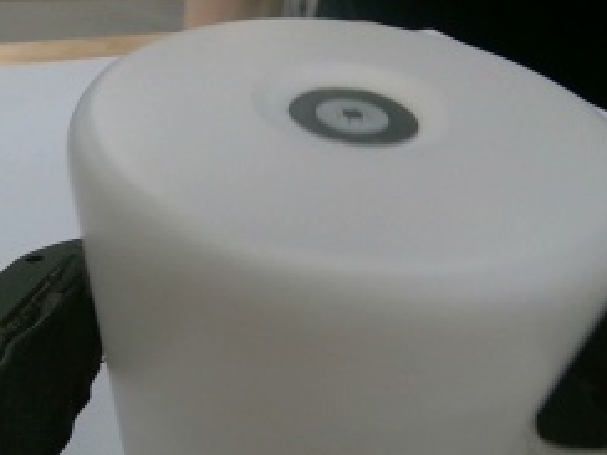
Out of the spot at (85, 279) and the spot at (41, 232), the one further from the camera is the spot at (41, 232).
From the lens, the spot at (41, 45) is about 0.409 m away.
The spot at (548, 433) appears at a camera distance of 0.167 m.
